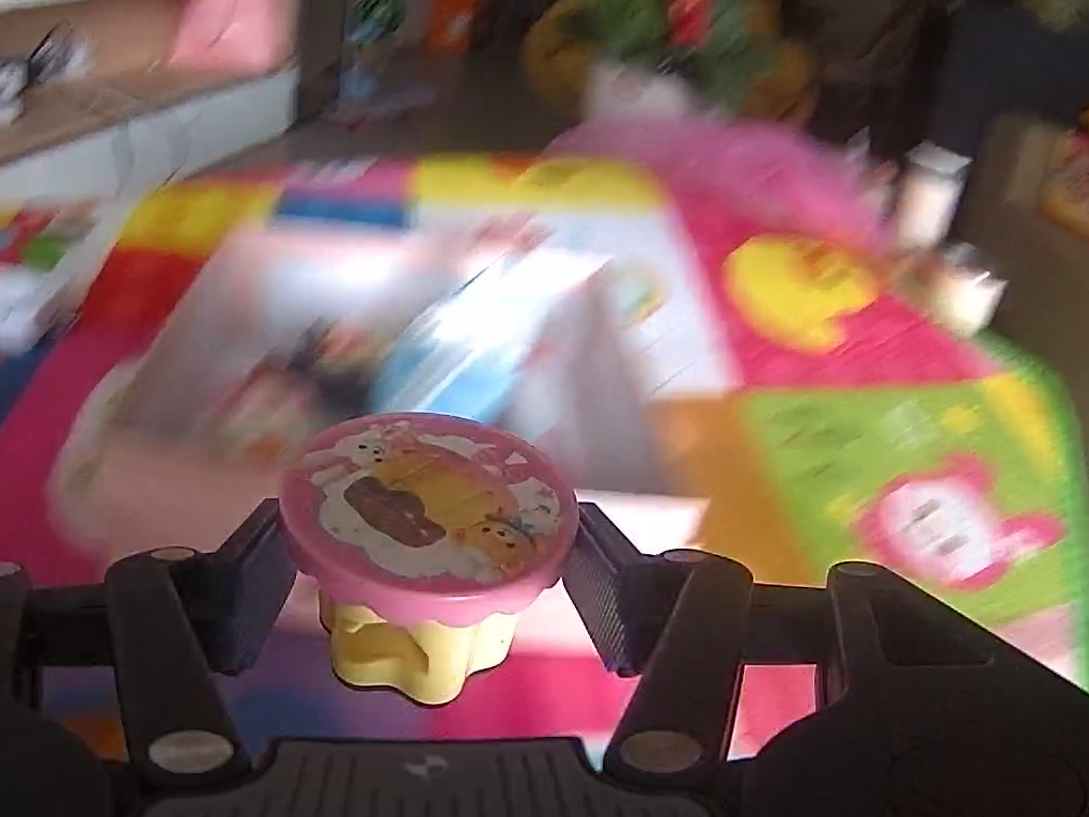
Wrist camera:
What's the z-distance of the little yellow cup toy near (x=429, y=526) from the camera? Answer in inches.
4.5in
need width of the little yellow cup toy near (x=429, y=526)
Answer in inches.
1.5in
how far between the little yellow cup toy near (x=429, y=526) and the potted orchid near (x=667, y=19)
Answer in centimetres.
121.4cm
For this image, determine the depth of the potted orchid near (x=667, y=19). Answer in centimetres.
114.8cm
